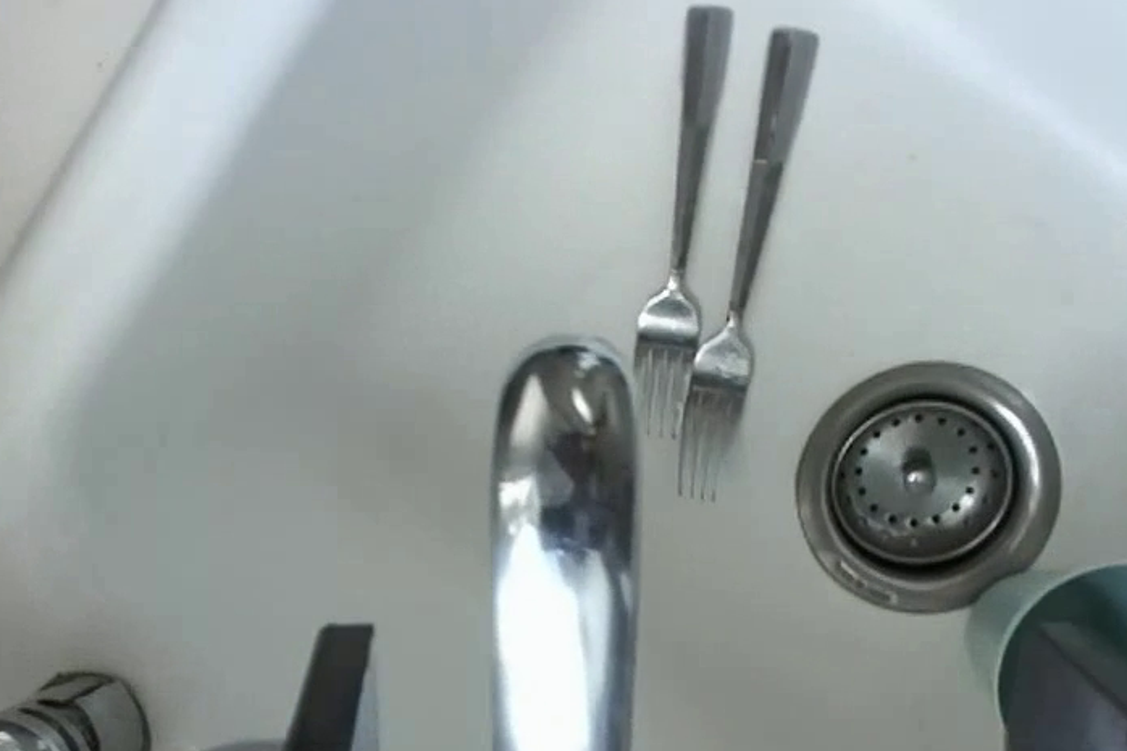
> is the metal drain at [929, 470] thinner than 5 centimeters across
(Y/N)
N
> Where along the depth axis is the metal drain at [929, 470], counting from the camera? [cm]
55.1
